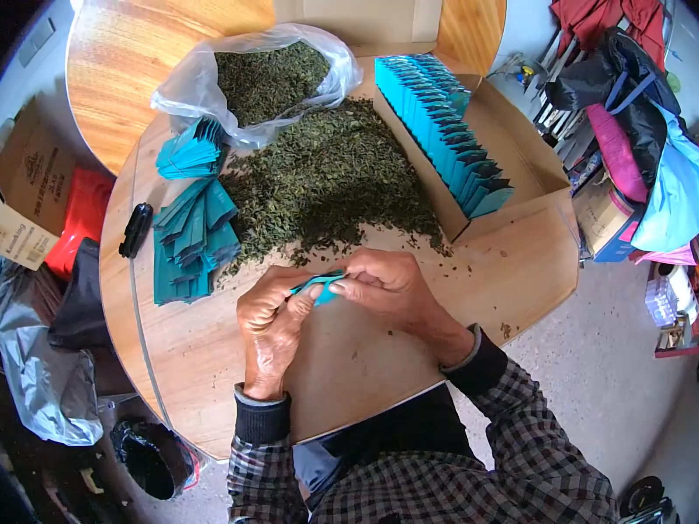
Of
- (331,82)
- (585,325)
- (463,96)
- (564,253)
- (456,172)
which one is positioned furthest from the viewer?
(585,325)

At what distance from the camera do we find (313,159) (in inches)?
15.70

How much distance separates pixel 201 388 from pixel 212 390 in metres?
0.02

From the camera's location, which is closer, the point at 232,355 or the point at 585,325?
the point at 232,355

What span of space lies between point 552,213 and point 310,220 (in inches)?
18.46

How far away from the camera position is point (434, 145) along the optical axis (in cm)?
33.3

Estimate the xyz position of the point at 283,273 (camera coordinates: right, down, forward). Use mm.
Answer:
(-69, 12, 276)

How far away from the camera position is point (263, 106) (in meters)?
0.43

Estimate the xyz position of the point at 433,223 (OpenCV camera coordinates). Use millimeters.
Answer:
(132, -62, 409)

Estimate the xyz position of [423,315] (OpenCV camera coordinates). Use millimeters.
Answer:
(79, 57, 277)

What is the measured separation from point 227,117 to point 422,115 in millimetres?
328

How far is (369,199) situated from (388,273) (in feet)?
0.57

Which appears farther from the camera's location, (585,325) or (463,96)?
(585,325)

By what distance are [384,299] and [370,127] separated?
12.30 inches

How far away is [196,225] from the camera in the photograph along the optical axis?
353 millimetres

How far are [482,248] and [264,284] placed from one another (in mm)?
338

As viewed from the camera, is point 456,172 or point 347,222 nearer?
point 456,172

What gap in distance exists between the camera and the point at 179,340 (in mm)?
358

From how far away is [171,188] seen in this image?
0.43m

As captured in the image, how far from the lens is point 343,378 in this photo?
0.35 m

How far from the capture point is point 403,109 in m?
0.37

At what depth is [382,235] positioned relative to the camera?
0.41m

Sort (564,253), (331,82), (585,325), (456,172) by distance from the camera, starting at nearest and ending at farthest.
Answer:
(456,172) → (564,253) → (331,82) → (585,325)
